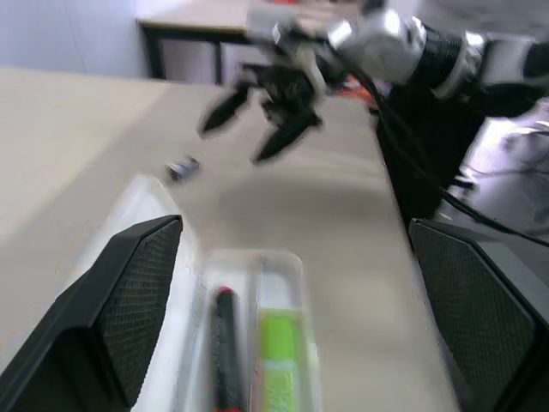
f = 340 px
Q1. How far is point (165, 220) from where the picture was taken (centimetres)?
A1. 9.5 centimetres.

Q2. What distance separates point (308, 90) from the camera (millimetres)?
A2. 307 millimetres.

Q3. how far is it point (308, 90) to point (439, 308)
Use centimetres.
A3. 25.9 centimetres.

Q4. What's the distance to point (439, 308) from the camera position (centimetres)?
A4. 8.5 centimetres.

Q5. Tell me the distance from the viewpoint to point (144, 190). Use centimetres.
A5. 22.1 centimetres.

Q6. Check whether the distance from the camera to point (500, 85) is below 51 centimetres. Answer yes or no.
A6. Yes.

